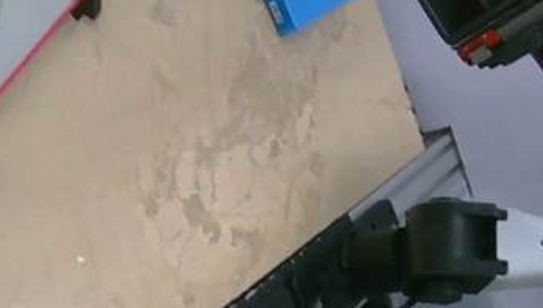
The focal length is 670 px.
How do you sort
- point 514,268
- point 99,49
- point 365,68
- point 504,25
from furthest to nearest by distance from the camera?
point 365,68 > point 514,268 > point 99,49 > point 504,25

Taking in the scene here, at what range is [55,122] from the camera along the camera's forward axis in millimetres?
471

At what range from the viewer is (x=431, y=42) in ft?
2.912

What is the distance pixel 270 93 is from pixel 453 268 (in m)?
0.233

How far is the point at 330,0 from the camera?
75.4 cm

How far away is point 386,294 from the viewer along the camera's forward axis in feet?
2.191

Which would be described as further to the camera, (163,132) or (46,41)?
(163,132)

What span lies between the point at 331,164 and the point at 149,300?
28.7cm

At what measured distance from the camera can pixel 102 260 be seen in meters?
0.478

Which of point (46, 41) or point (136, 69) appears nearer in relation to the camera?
point (46, 41)

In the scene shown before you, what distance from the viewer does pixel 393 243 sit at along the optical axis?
0.644 metres

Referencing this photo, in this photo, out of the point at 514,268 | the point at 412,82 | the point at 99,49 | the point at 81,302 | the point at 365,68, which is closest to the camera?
the point at 81,302

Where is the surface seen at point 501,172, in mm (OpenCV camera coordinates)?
(284, 27, 909)

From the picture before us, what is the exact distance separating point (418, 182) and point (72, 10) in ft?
1.630

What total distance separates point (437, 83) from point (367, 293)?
337 millimetres

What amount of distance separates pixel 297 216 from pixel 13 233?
307mm

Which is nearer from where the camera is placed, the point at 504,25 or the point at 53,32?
the point at 504,25

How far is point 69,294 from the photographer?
450 millimetres

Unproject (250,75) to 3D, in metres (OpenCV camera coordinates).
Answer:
(-0.023, -0.073, 0.652)

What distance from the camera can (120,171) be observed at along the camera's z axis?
0.508 metres

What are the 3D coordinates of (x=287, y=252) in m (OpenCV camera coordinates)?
(0.013, 0.094, 0.642)

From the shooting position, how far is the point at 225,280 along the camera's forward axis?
573 millimetres

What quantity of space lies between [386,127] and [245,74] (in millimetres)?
240
